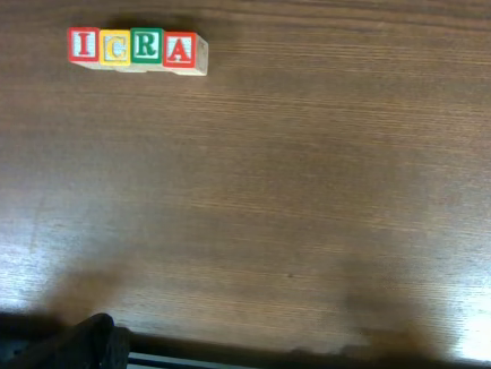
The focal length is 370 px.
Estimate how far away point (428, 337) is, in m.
0.35
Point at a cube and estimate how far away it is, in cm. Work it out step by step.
Pixel: (147, 37)
Edges: (147, 28), (147, 70)
Size in the image = 70 - 28 = 42 px
Real size ~ 3.5 cm
Depth = focal length * real size / size in the image = 370 * 3.5 / 42 = 30.8 cm
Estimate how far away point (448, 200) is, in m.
0.34
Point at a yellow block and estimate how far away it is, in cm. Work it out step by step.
Pixel: (114, 39)
Edges: (115, 29), (115, 66)
Size in the image = 66 - 29 = 37 px
Real size ~ 3.1 cm
Depth = focal length * real size / size in the image = 370 * 3.1 / 37 = 31.0 cm
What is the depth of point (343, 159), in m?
0.34
